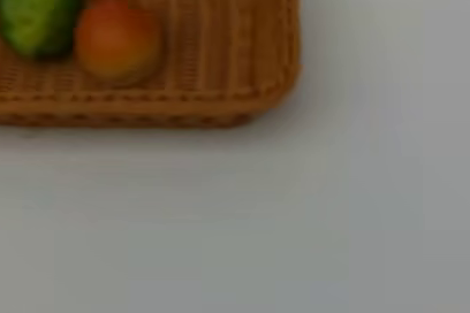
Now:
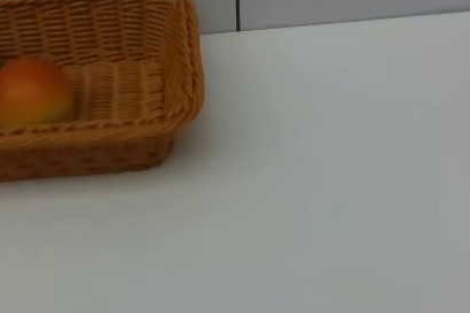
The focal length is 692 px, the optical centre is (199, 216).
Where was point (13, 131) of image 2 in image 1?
[102, 97]
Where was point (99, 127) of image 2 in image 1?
[188, 98]
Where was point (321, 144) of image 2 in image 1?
[418, 112]
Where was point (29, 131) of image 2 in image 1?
[118, 97]
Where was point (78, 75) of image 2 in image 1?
[165, 5]
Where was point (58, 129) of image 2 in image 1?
[146, 97]
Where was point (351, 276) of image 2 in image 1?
[430, 275]
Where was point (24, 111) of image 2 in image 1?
[111, 59]
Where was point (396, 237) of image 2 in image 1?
out of view
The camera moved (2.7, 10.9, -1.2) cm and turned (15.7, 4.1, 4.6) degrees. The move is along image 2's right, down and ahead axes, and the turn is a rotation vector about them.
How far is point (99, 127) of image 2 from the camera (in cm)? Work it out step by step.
Match in image 1: (188, 98)
Lens distortion: small
Corrected for the turn = (188, 98) rotated by (-15.7, -4.1, -4.6) degrees = (137, 292)
Disparity in y = 292 − 127 = 165 px
Pixels from centre = 292 − 216 = 76 px
Depth = (focal length × move down − pixels from centre × move ahead) ÷ disparity = (692 × 10.9 − 76 × (-1.2)) ÷ 165 = (7542.8 − (-91.2)) ÷ 165 = 7634 ÷ 165 = 46.3 cm
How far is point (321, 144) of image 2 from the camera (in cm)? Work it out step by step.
Match in image 1: (418, 112)
Lens distortion: small
Corrected for the turn = (418, 112) rotated by (-15.7, -4.1, -4.6) degrees = (362, 288)
Disparity in y = 288 − 144 = 144 px
Pixels from centre = 288 − 216 = 72 px
Depth = (focal length × move down − pixels from centre × move ahead) ÷ disparity = (692 × 10.9 − 72 × (-1.2)) ÷ 144 = (7542.8 − (-86.4)) ÷ 144 = 7629.2 ÷ 144 = 53.0 cm
